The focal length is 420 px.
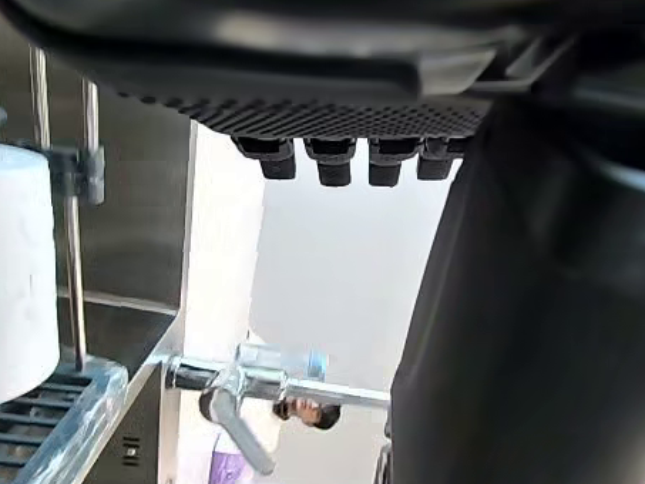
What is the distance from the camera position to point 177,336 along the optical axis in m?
0.50

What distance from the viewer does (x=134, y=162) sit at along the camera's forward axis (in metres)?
0.41

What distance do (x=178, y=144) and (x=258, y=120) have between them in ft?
1.20

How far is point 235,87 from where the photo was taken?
5.4 cm

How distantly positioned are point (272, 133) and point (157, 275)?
0.41 meters

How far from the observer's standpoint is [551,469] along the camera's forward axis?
5.1 cm

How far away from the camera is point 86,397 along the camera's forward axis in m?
0.33

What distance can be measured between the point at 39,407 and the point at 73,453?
0.143 feet

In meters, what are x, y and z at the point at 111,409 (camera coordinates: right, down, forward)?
(-0.166, 0.133, 0.344)

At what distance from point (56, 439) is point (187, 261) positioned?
0.22 meters

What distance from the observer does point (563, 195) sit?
0.141 feet

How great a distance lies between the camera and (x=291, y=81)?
0.169 ft

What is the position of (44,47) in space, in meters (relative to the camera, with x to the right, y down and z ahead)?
(-0.033, -0.023, 0.054)

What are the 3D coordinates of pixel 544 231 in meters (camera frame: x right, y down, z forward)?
(0.024, -0.001, 0.045)

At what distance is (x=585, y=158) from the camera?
0.136 ft

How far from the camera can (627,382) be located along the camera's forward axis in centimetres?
4.6

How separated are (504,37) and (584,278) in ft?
0.09
